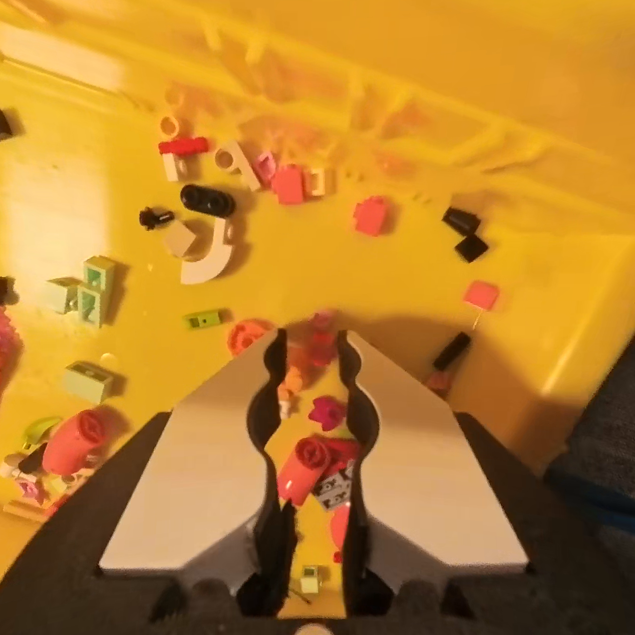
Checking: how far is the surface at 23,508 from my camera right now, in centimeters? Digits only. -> 17.7
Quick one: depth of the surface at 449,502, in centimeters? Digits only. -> 6.9
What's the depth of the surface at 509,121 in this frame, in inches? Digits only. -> 2.5
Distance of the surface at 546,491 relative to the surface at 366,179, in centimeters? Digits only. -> 10.4
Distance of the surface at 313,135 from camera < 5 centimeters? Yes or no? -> No
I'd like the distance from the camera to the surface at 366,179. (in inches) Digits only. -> 5.4
